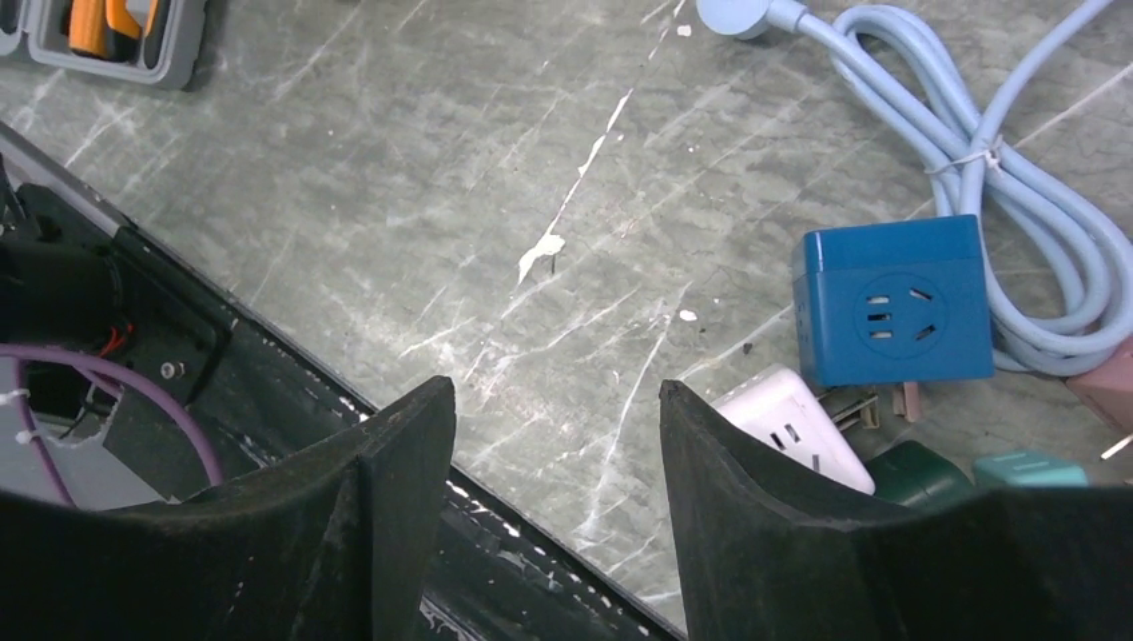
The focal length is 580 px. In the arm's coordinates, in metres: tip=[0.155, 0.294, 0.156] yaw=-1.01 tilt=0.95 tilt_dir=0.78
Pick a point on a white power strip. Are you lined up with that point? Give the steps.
White power strip: pixel (772, 407)
Going straight down, the gripper lands at: (651, 367)
Offset right in the picture ~ 0.056 m
Offset up in the picture ~ -0.013 m
Picture right, in the arm's axes = (cos(yaw), sin(yaw)) = (cos(-1.01), sin(-1.01)) = (0.532, -0.847)
Picture up, in the arm's axes = (-sin(yaw), cos(yaw)) = (0.847, 0.532)
Move = offset right * picture right + offset up * picture up = 0.056 * (0.532, -0.847) + (-0.013) * (0.847, 0.532) = (0.019, -0.054) m
Goal = tip + move = (0.155, 0.294) + (0.019, -0.054) = (0.174, 0.240) m
Distance to move = sqrt(0.019**2 + (-0.054)**2) = 0.057 m
Lined up (within 0.02 m)? 0.057 >= 0.02, so no
